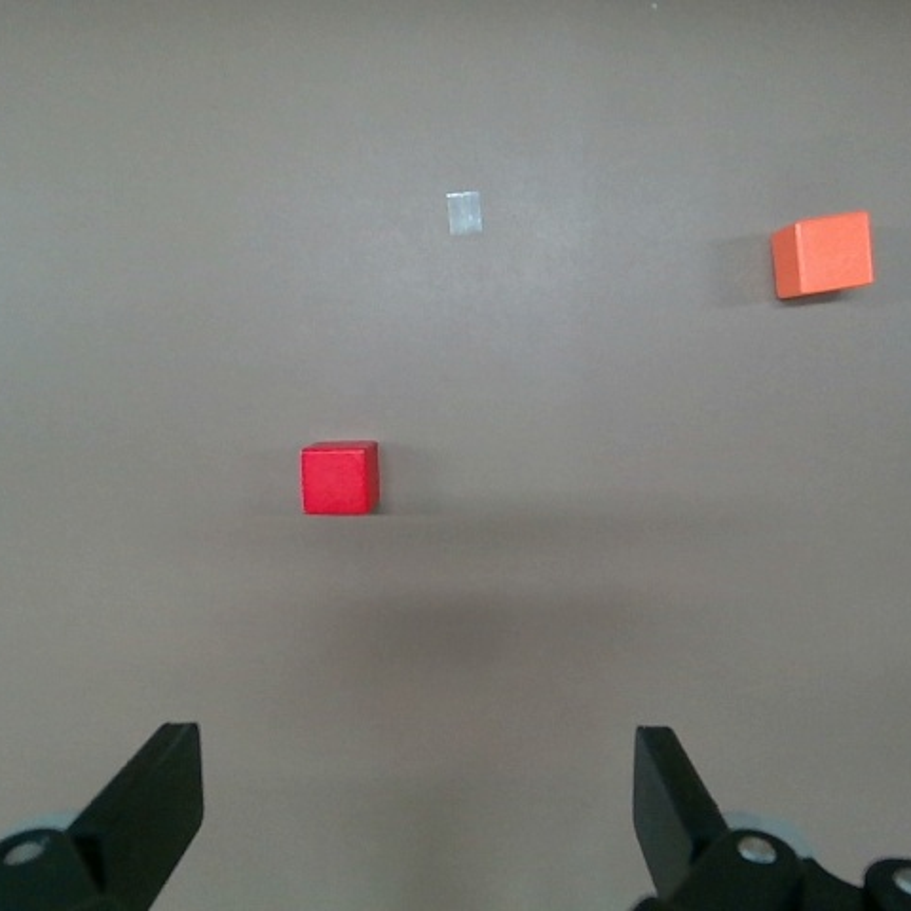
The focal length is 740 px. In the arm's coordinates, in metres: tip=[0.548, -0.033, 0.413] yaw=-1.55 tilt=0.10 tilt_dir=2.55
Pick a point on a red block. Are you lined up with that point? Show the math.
Red block: pixel (340, 481)
Spot straight below the gripper: (485, 452)
Gap right in the image: about -0.103 m
Gap up in the image: about -0.012 m
Image right, in the arm's axes = (cos(yaw), sin(yaw)) = (cos(-1.55), sin(-1.55)) = (0.021, -1.000)
Image up, in the arm's axes = (-sin(yaw), cos(yaw)) = (1.000, 0.021)
Move = gap right * image right + gap up * image up = -0.103 * (0.021, -1.000) + (-0.012) * (1.000, 0.021) = (-0.014, 0.103) m
Target = tip + move = (0.548, -0.033) + (-0.014, 0.103) = (0.534, 0.070) m
Length of the move = sqrt((-0.014)^2 + 0.103^2) = 0.104 m
Lined up (within 0.02 m)? 0.104 >= 0.02, so no
